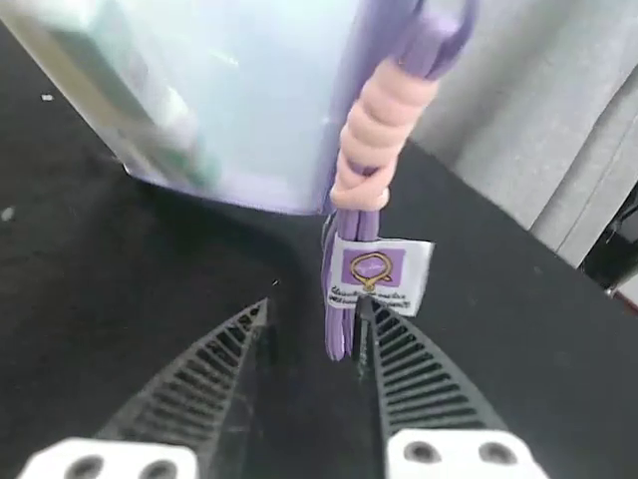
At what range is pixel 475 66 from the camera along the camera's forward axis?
1.866 feet

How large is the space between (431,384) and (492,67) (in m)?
0.57

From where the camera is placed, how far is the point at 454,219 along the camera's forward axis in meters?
0.36

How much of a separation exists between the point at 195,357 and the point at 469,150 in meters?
0.64

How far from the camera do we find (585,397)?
0.28 m

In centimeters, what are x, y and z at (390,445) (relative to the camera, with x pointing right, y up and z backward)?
(1.3, -3.6, -7.7)

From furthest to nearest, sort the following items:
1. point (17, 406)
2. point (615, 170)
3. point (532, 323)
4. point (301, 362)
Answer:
point (615, 170), point (532, 323), point (301, 362), point (17, 406)

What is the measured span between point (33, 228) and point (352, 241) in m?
0.18

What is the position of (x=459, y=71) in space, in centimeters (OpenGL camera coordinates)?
(18.5, 20.9, -57.6)

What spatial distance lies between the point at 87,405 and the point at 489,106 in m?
0.59

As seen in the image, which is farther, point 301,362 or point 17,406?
point 301,362

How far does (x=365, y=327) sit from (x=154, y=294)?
15.0cm

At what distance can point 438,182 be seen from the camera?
387 mm

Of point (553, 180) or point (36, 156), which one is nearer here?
point (36, 156)

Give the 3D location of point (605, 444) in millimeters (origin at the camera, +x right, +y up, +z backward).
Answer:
(173, -123, -266)

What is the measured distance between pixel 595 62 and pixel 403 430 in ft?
1.84

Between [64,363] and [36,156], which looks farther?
[36,156]

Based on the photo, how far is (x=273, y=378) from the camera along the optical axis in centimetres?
22.4

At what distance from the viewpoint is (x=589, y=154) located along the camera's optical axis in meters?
0.56

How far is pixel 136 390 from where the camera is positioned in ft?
0.66

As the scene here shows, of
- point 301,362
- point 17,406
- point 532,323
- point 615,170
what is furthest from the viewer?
point 615,170

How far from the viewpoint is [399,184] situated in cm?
36.9

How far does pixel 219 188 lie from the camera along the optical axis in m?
0.22
